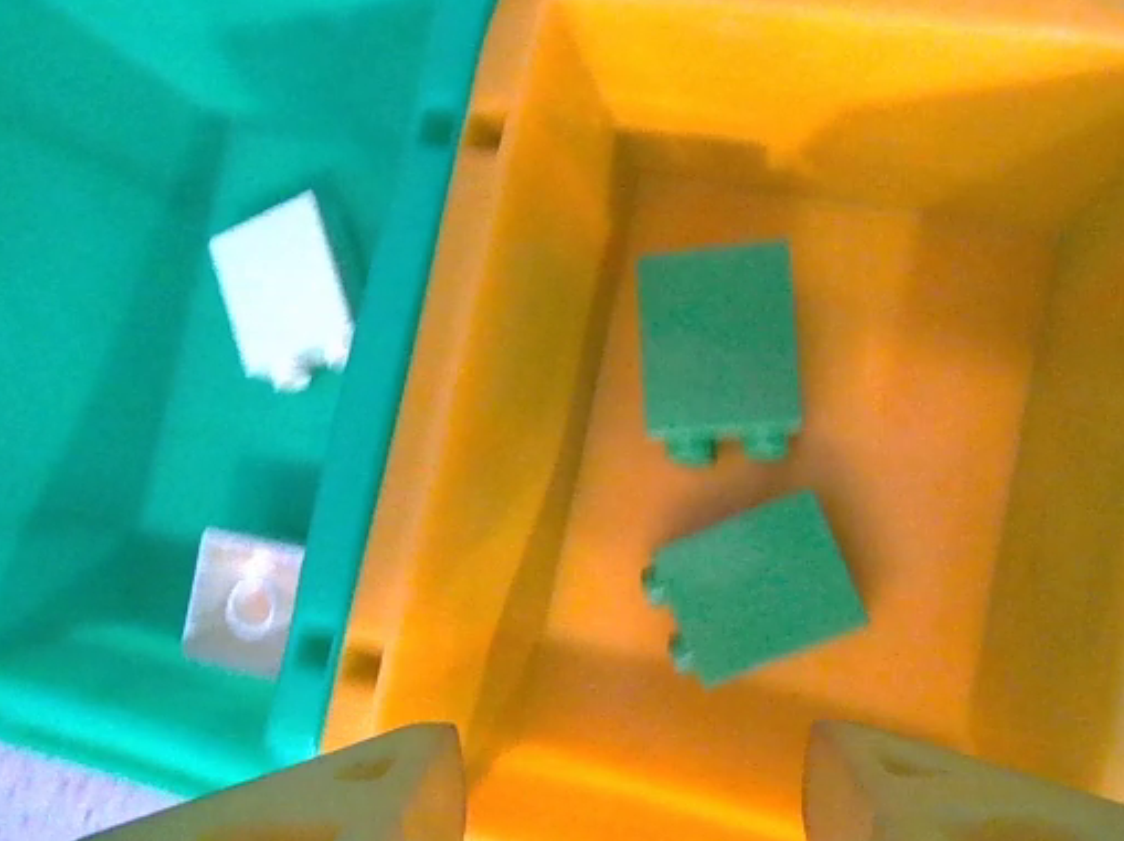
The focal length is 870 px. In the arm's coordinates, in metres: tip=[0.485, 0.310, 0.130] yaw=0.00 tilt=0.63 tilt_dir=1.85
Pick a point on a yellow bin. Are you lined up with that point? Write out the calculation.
Yellow bin: at (462, 349)
Going straight down, the gripper lands at: (719, 666)
Gap right in the image: about -0.034 m
Gap up in the image: about 0.057 m
Image right, in the arm's axes = (cos(yaw), sin(yaw)) = (cos(0.00), sin(0.00)) = (1.000, 0.000)
Image up, in the arm's axes = (-sin(yaw), cos(yaw)) = (0.000, 1.000)
Move = gap right * image right + gap up * image up = -0.034 * (1.000, 0.000) + 0.057 * (0.000, 1.000) = (-0.034, 0.057) m
New position = tip + move = (0.485, 0.310) + (-0.034, 0.057) = (0.451, 0.367) m
Distance to move = sqrt((-0.034)^2 + 0.057^2) = 0.066 m
Lined up (within 0.02 m)? 0.066 >= 0.02, so no
